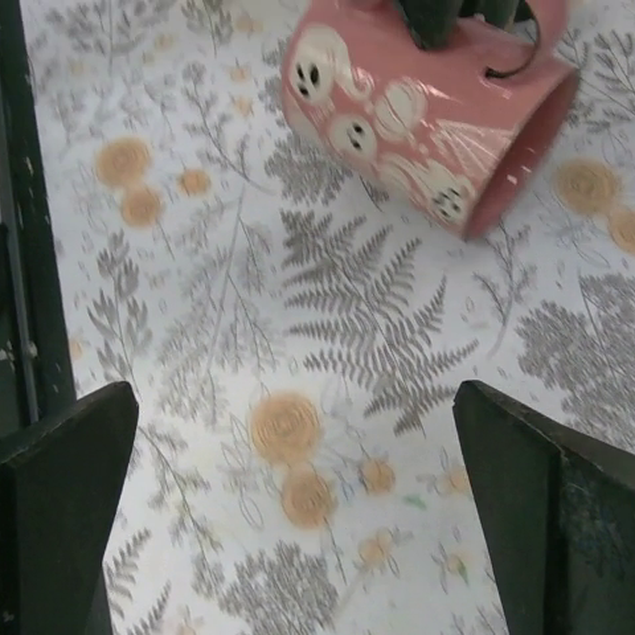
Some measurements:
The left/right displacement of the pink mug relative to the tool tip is 2.3 in right.
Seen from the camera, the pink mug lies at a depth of 9.1 in.
